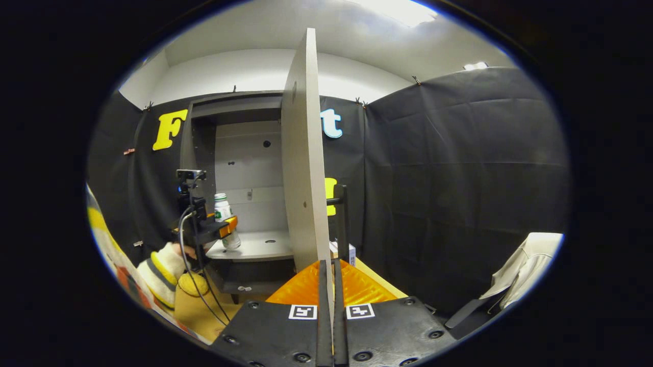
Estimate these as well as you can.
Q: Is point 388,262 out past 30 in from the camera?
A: Yes
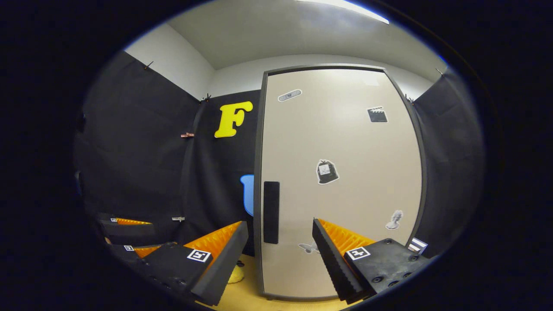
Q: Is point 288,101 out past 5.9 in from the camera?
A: Yes
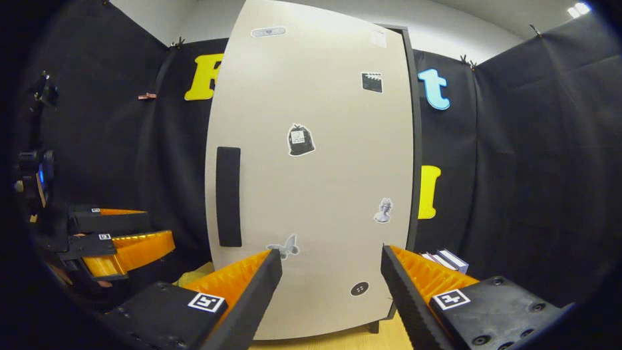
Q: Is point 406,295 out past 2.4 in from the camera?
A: Yes
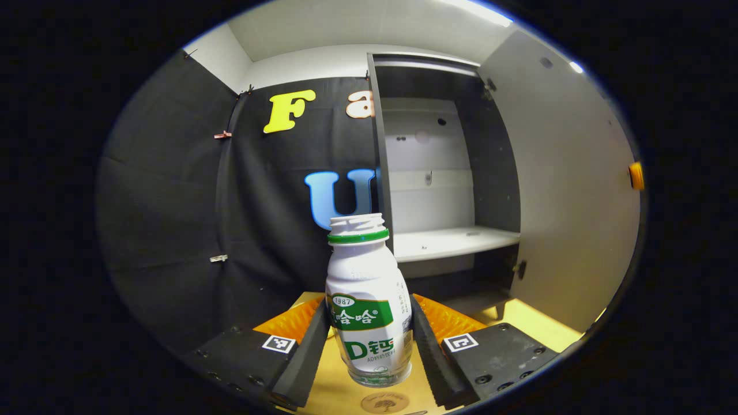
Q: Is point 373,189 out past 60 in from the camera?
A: No
